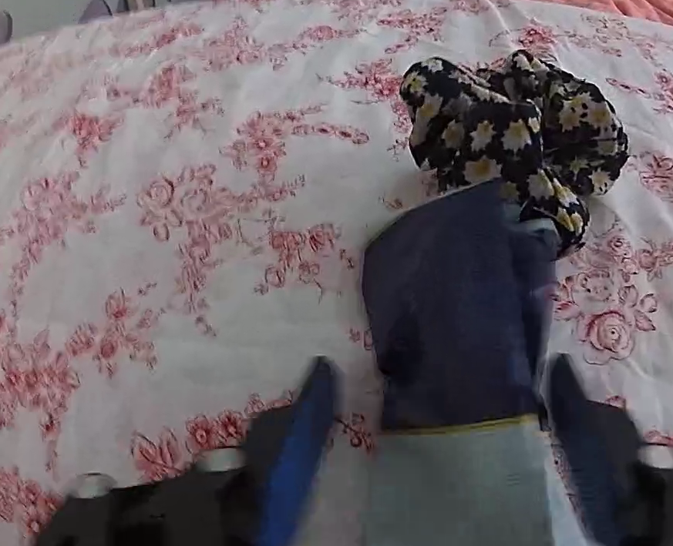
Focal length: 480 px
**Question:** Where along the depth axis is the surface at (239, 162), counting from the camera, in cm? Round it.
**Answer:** Approximately 19cm.

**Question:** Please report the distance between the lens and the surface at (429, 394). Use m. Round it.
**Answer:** 0.10m from the camera.

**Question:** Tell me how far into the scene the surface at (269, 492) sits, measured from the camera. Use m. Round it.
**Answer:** That's 0.08m.

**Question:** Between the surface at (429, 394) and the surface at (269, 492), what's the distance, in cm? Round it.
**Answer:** The distance is about 4cm.

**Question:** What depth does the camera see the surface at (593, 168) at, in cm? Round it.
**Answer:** Estimated at 14cm.

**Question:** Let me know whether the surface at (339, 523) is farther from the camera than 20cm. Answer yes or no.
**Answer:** no

